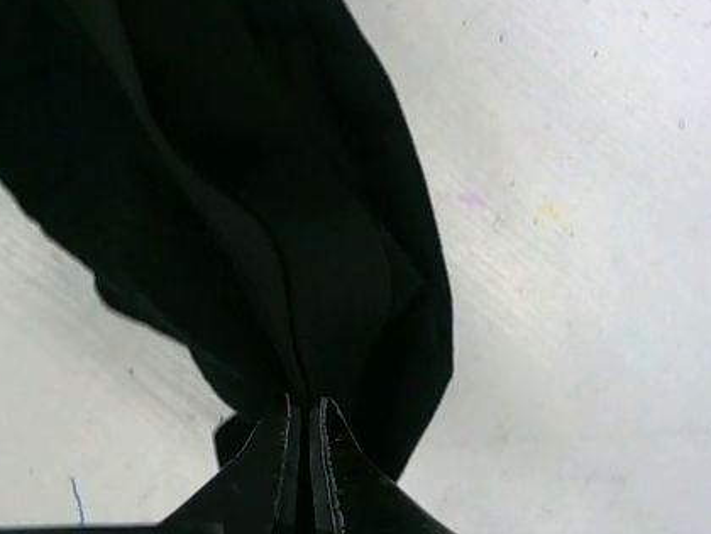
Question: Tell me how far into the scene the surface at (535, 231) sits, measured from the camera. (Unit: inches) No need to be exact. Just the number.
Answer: 12

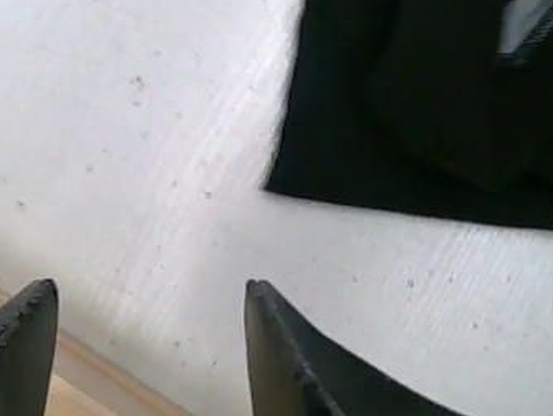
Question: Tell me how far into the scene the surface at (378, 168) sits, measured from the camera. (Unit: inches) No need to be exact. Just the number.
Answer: 11

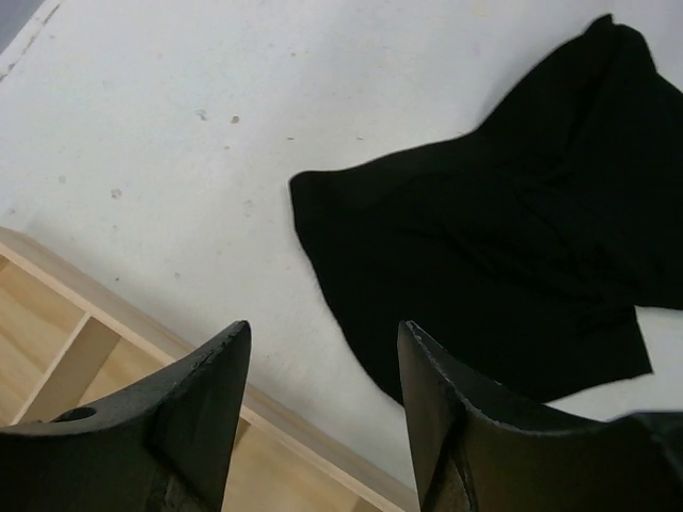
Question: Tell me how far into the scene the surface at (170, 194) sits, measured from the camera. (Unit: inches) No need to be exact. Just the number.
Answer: 12

